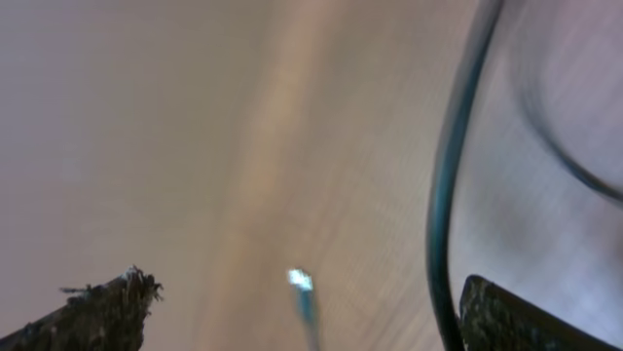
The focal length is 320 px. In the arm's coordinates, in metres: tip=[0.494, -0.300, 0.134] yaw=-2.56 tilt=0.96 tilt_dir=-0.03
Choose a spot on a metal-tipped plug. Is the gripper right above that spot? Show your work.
Metal-tipped plug: at (299, 279)
Going straight down, the gripper lands at: (491, 244)
Error right in the picture ~ -0.188 m
Error up in the picture ~ -0.059 m
Picture right, in the arm's axes = (cos(yaw), sin(yaw)) = (cos(-2.56), sin(-2.56)) = (-0.836, -0.549)
Picture up, in the arm's axes = (-sin(yaw), cos(yaw)) = (0.549, -0.836)
Move = error right * picture right + error up * picture up = -0.188 * (-0.836, -0.549) + (-0.059) * (0.549, -0.836) = (0.125, 0.153) m
Goal = tip + move = (0.494, -0.300) + (0.125, 0.153) = (0.619, -0.147) m
Distance to move = sqrt(0.125**2 + 0.153**2) = 0.198 m
Lined up (within 0.02 m)? 0.198 >= 0.02, so no
